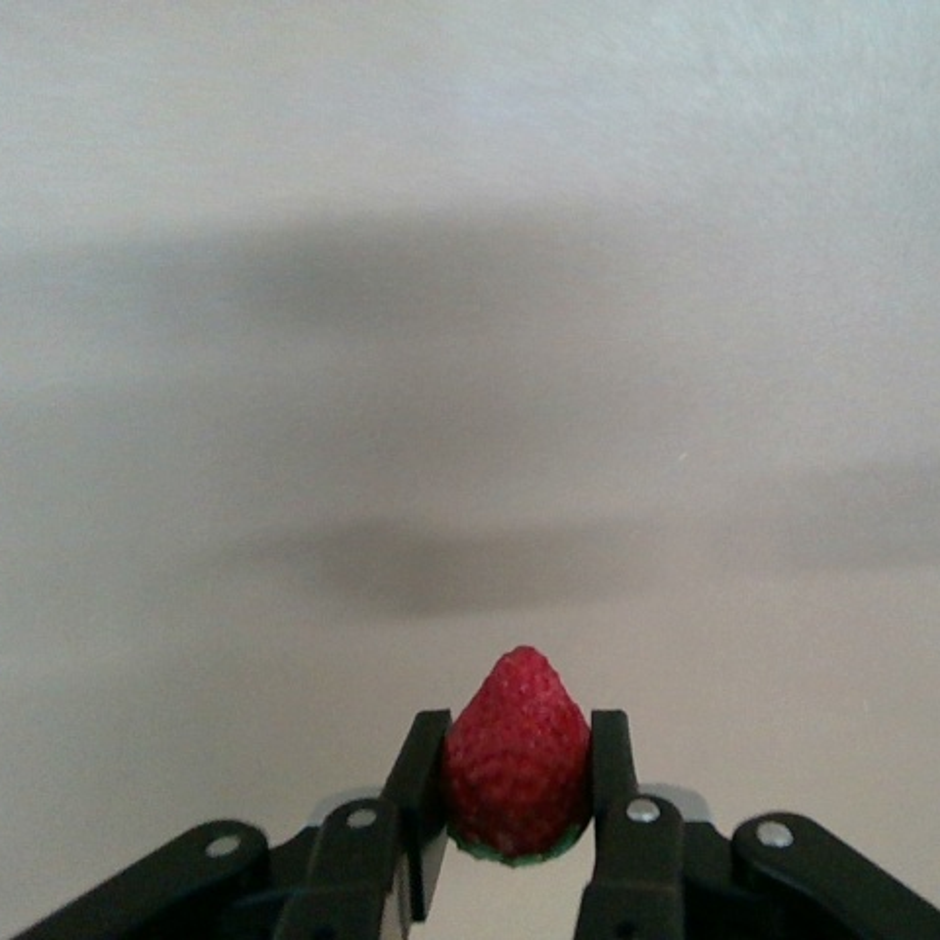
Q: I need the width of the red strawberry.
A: About 26 millimeters
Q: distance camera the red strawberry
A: About 135 millimeters
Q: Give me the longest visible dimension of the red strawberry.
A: About 38 millimeters
